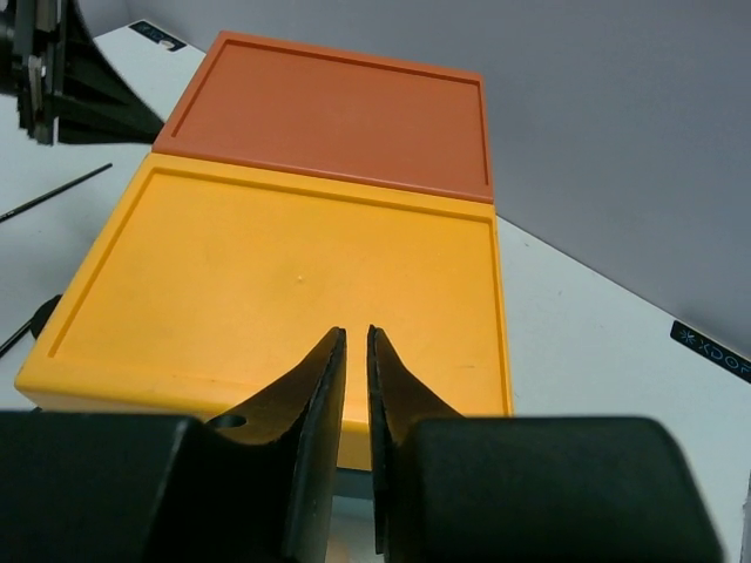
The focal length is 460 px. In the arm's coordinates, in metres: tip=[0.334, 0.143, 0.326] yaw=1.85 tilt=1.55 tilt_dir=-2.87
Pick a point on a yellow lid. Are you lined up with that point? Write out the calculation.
Yellow lid: at (282, 282)
Going straight down, the gripper lands at: (337, 427)
Gap right in the picture ≈ -0.035 m
Gap up in the picture ≈ 0.079 m
Picture right, in the arm's axes = (cos(yaw), sin(yaw)) = (cos(1.85), sin(1.85)) = (-0.276, 0.961)
Picture up, in the arm's axes = (-sin(yaw), cos(yaw)) = (-0.961, -0.276)
Move = gap right × picture right + gap up × picture up = -0.035 × (-0.276, 0.961) + 0.079 × (-0.961, -0.276) = (-0.066, -0.055) m
Goal = tip + move = (0.334, 0.143) + (-0.066, -0.055) = (0.268, 0.088) m
Length of the move = √((-0.066)² + (-0.055)²) = 0.086 m
Lined up (within 0.02 m)? 0.086 ≥ 0.02, so no
